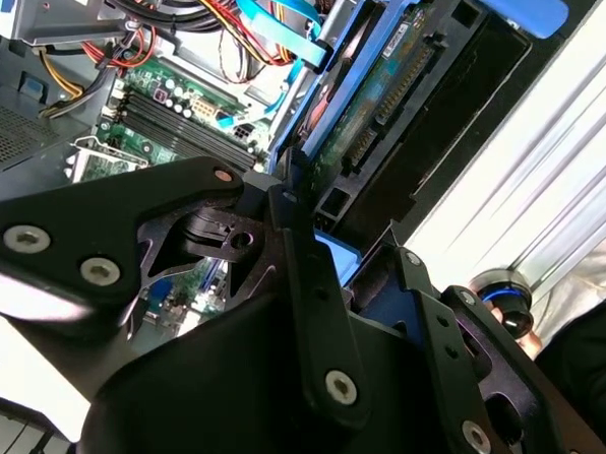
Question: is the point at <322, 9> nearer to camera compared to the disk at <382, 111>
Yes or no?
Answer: no

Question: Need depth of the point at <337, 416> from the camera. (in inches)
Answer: 2.4 in from the camera.

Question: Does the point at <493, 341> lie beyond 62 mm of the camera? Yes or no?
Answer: yes

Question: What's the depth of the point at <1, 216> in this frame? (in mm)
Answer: Somewhere near 66 mm.

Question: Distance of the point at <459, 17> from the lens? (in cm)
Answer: Around 10.1 cm.

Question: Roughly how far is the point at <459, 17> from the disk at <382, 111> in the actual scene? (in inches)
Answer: approx 1.2 in

